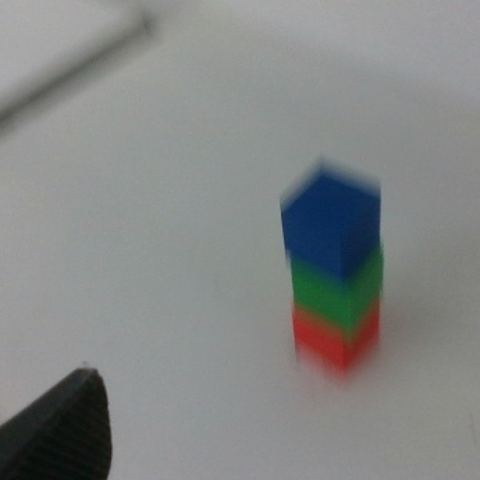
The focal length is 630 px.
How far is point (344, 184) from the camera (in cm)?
42.0
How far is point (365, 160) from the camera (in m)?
0.67
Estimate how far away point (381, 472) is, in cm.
43.8
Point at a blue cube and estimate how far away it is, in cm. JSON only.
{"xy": [331, 209], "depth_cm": 40.5}
